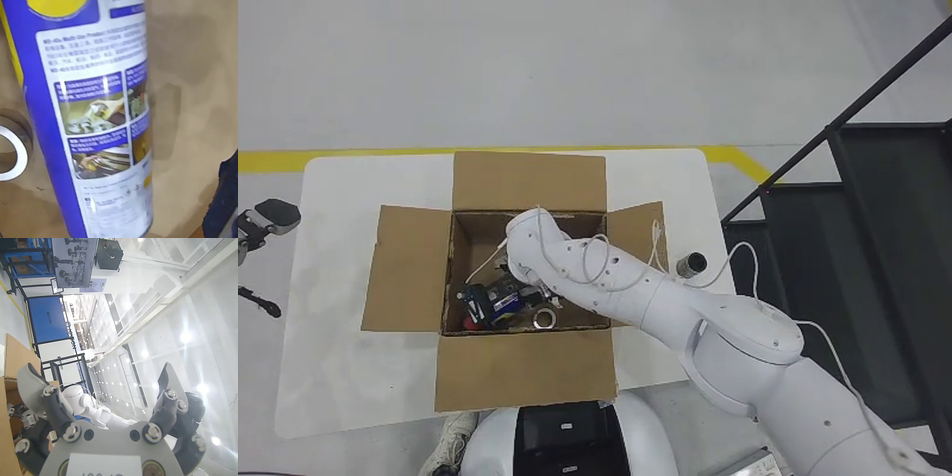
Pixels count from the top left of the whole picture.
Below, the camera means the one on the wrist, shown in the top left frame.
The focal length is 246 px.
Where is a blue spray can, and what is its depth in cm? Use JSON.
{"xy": [83, 92], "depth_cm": 10.2}
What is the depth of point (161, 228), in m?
0.237
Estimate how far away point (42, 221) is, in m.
0.233
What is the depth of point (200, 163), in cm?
19.6
